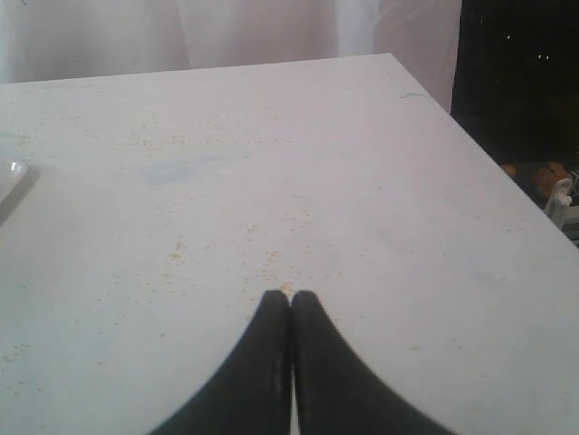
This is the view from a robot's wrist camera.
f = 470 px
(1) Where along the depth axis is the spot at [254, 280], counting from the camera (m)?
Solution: Looks like 0.343 m.
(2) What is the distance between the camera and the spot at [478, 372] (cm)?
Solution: 28.1 cm or so.
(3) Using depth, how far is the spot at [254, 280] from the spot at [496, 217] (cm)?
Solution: roughly 20.5 cm
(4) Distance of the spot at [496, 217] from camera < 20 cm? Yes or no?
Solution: No
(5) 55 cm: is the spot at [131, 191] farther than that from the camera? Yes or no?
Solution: No
